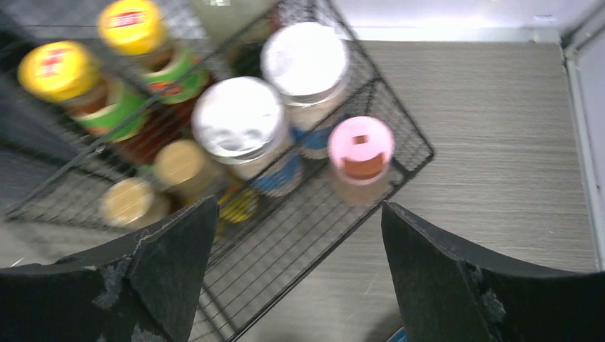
Question: Suppose the image is rotated 180 degrees. Which of the pink-capped jar @ <362, 140> or the silver-lidded jar @ <305, 53> would end up nearer the bottom edge?
(A) the pink-capped jar (B) the silver-lidded jar
Answer: (B) the silver-lidded jar

Question: If the gripper ignored the item closer to the image's top edge, which of the pink-capped jar @ <362, 140> or the silver-lidded jar @ <305, 53> would it pick?
(A) the silver-lidded jar (B) the pink-capped jar
Answer: (B) the pink-capped jar

